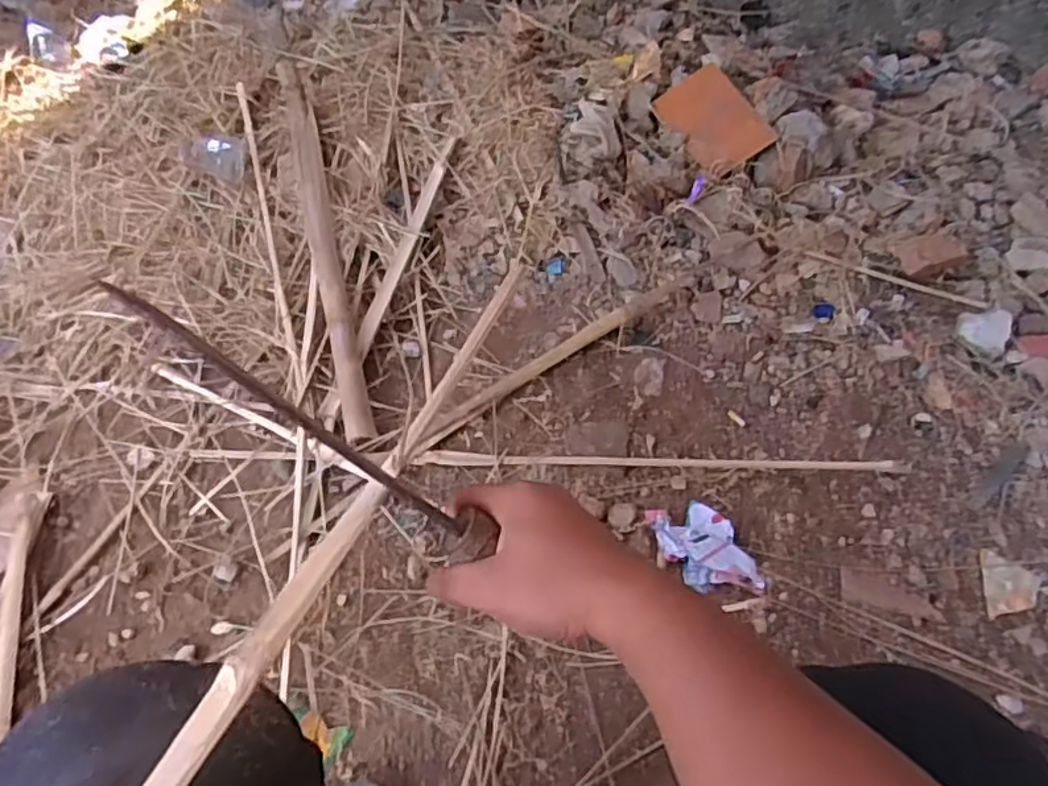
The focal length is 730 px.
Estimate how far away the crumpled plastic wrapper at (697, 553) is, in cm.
84.2
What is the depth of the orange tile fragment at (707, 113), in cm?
121.7
